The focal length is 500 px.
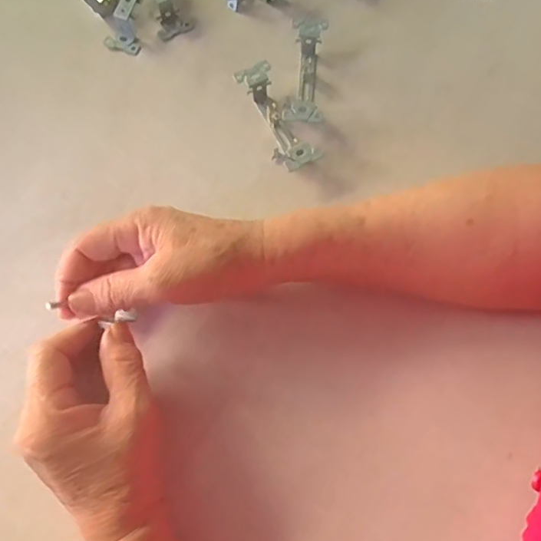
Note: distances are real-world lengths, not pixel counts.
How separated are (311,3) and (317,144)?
0.502 ft

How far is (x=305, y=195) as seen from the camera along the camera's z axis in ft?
1.342

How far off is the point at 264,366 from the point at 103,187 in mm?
202

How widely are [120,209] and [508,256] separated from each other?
29.8cm

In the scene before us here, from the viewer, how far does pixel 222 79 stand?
0.446 m

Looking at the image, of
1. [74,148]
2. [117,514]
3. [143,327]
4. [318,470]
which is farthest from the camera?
[74,148]

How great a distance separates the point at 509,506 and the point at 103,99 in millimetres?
452

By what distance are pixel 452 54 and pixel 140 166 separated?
0.980ft

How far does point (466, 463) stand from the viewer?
347mm

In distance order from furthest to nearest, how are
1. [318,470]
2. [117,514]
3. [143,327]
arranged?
[143,327]
[318,470]
[117,514]

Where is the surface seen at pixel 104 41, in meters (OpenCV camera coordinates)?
(-0.153, -0.212, 0.458)

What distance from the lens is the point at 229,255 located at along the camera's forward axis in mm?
307

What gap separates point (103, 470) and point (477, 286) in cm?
26.7

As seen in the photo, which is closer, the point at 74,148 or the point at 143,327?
the point at 143,327

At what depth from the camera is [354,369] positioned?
1.211 ft

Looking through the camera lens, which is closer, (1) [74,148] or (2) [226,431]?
(2) [226,431]

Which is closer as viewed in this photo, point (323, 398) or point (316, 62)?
point (323, 398)

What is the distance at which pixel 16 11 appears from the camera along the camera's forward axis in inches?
18.58

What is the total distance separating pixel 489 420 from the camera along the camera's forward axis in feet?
1.160

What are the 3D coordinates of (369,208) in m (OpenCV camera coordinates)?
(0.066, -0.041, 0.326)

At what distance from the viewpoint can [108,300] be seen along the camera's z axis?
0.318m

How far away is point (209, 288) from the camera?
312mm

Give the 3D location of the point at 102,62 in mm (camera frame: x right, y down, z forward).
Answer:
(-153, -190, 453)
